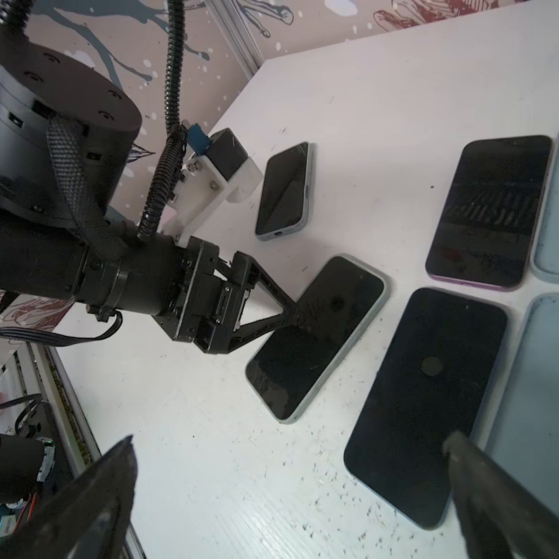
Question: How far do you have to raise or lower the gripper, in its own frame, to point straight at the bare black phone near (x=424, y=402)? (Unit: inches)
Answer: down 3.4 in

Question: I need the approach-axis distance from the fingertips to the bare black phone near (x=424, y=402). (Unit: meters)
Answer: 0.101 m

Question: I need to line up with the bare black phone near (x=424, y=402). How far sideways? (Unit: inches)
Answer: right 3.6 in

